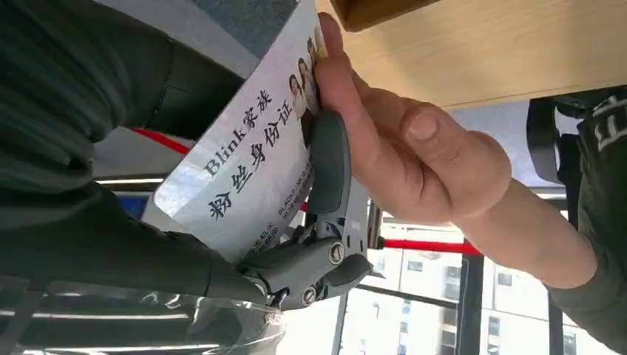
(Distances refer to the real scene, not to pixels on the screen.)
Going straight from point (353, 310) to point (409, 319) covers 0.68 metres.
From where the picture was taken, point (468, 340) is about 2.87 metres away.
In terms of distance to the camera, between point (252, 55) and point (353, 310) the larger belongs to point (353, 310).
